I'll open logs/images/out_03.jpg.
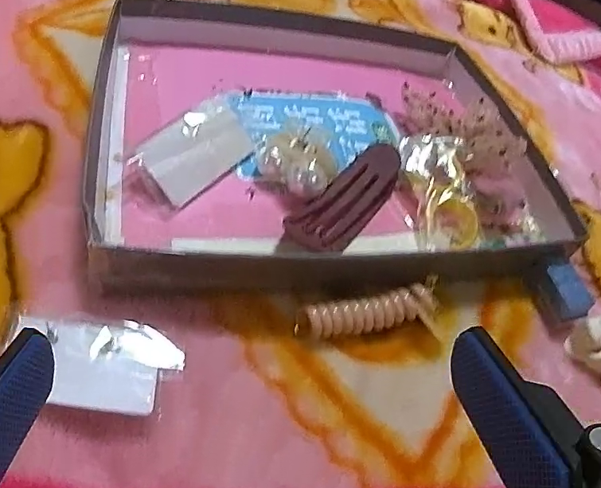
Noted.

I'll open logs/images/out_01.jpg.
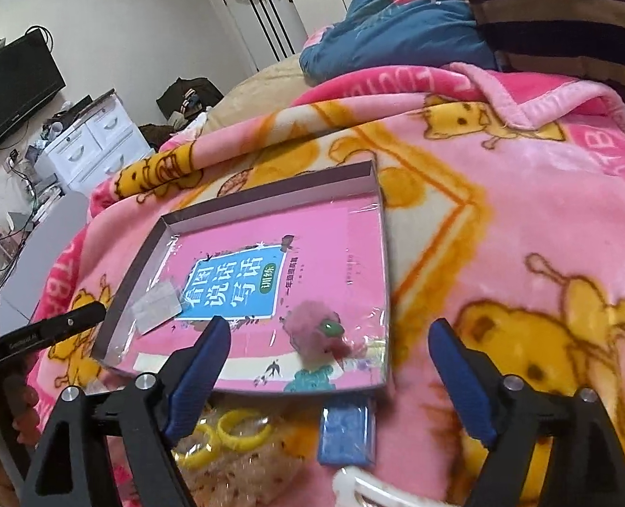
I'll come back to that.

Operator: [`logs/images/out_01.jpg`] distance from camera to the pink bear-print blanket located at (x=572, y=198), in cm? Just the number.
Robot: 19.2
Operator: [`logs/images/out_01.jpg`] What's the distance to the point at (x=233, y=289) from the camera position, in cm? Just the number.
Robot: 28.2
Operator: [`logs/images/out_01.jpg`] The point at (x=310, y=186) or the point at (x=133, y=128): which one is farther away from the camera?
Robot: point at (x=133, y=128)
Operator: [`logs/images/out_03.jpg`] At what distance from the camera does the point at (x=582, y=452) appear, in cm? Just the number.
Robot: 7.0
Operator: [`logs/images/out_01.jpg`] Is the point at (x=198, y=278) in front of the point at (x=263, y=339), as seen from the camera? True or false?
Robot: false
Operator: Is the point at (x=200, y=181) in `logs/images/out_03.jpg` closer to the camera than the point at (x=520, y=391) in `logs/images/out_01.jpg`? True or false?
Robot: false
